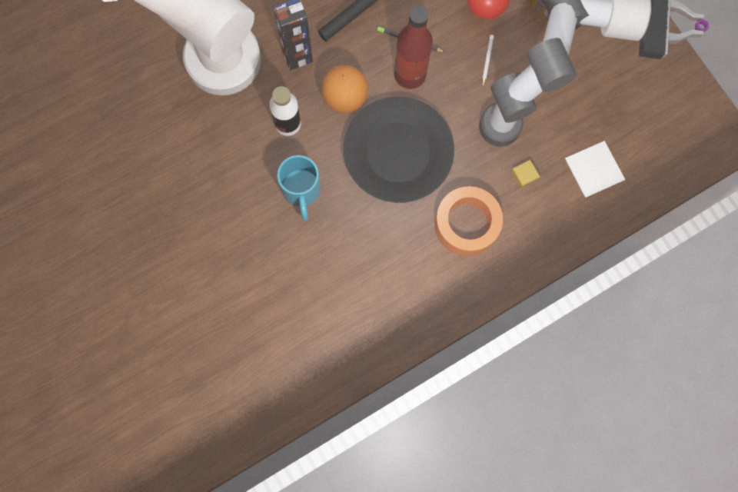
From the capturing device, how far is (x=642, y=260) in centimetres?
111.7

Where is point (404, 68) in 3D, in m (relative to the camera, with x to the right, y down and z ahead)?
(0.062, -0.311, 1.478)

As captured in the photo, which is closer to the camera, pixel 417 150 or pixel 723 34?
pixel 417 150

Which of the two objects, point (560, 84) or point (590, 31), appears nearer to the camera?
point (560, 84)

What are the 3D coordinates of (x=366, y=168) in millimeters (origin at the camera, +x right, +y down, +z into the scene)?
(-5, -139, 1519)

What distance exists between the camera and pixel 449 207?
1465 millimetres

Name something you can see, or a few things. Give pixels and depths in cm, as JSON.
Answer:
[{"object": "pen", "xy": [487, 58], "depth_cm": 156.8}, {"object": "bottle", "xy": [284, 111], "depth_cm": 143.6}]

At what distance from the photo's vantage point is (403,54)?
1.433m

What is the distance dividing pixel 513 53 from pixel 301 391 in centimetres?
73.1

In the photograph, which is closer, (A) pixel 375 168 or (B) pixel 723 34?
(A) pixel 375 168

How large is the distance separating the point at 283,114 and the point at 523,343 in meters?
1.104

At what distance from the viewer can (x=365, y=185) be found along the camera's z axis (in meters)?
1.502

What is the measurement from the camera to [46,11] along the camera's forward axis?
1.583 metres

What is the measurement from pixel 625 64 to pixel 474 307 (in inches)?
21.30

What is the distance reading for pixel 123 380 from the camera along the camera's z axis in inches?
56.81

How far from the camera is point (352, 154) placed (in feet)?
4.977

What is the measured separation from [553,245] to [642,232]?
0.930 m

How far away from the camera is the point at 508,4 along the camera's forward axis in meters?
1.553
